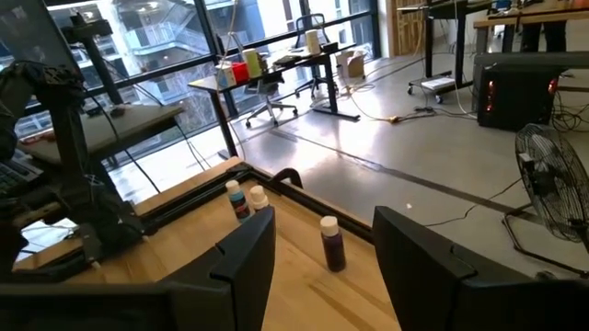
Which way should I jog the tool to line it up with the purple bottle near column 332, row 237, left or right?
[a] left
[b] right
b

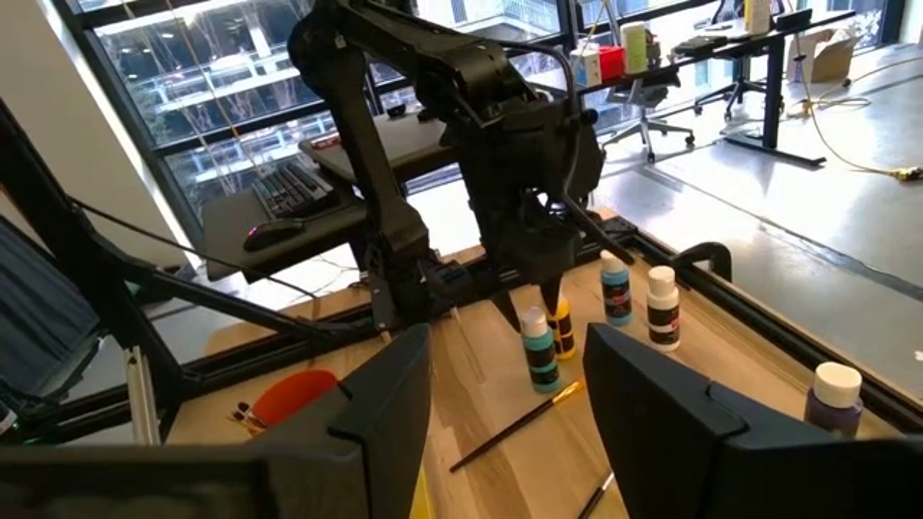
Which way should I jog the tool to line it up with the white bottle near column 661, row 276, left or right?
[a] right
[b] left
a

